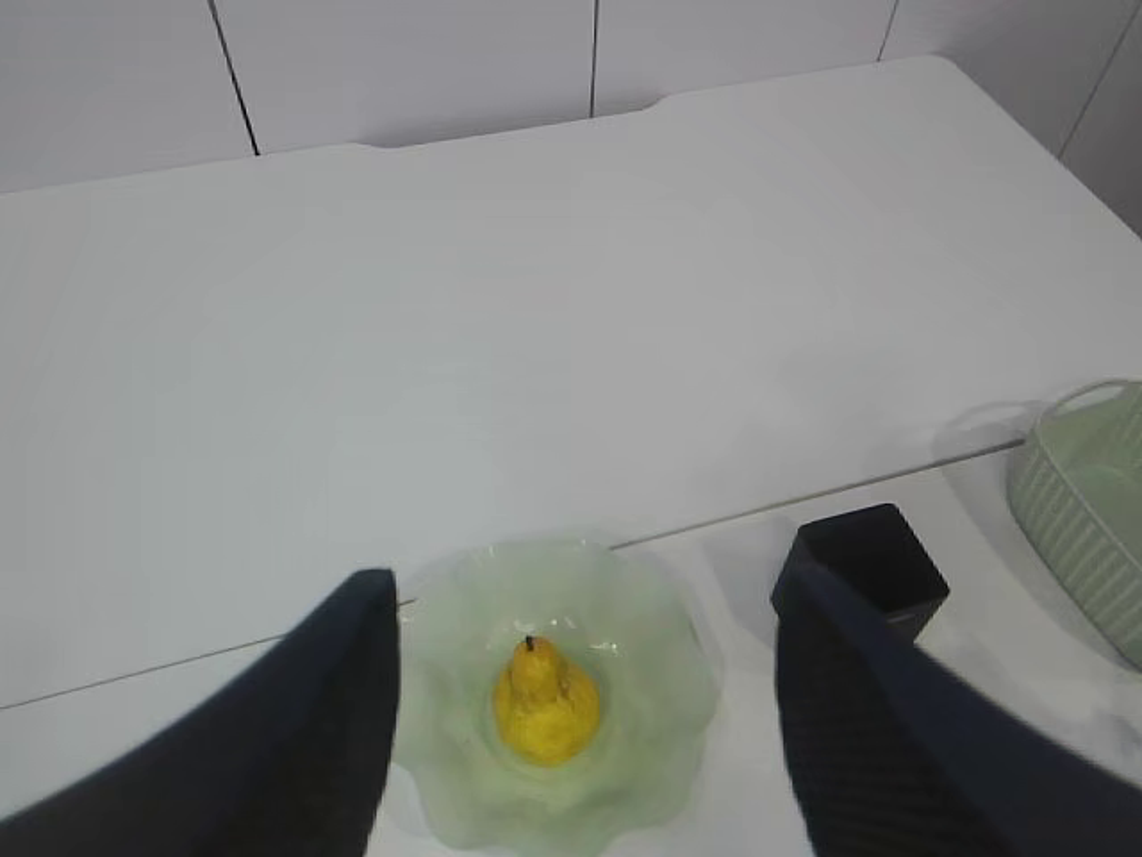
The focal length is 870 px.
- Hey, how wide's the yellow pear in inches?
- It measures about 2.7 inches.
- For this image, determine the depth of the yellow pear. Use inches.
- Around 21.9 inches.
